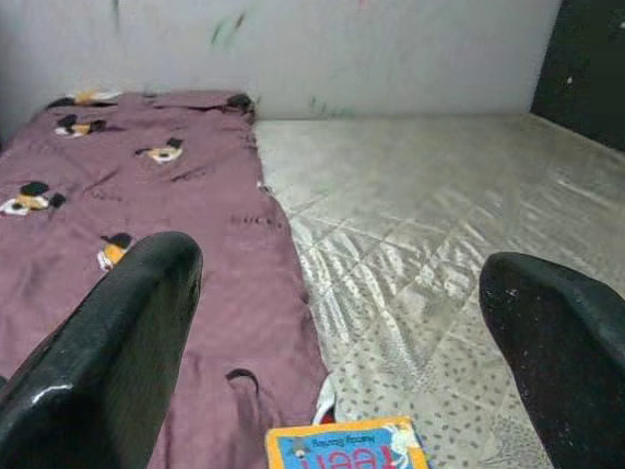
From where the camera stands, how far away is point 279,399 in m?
0.491

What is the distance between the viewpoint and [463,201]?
39.47 inches

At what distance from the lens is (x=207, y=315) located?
0.611 metres

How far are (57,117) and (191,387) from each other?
3.453 feet

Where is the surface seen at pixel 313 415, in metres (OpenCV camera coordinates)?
(0.001, 0.197, 0.484)

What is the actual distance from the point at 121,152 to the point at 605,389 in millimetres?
1153

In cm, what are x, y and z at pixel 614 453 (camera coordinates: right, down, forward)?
(4.2, 3.1, 6.2)

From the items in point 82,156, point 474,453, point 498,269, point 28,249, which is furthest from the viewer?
point 82,156

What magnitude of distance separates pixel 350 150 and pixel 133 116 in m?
0.609

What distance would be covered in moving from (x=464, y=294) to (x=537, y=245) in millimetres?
249

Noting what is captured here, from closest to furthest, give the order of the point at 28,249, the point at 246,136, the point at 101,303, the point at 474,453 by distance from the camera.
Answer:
1. the point at 101,303
2. the point at 474,453
3. the point at 28,249
4. the point at 246,136

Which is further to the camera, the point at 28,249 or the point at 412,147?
the point at 412,147

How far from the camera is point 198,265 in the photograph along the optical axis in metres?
0.098

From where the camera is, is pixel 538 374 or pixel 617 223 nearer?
pixel 538 374

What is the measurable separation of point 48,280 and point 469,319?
62.5 cm

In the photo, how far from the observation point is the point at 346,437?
0.459m

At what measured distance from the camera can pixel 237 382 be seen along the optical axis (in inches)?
19.55

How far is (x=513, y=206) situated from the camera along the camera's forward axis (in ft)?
3.273

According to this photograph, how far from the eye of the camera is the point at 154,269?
0.078 meters

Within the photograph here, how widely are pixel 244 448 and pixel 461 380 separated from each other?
28.6 cm

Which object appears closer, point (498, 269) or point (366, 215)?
point (498, 269)

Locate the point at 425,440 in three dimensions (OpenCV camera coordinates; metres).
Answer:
(0.123, 0.224, 0.483)

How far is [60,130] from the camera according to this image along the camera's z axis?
116.6cm
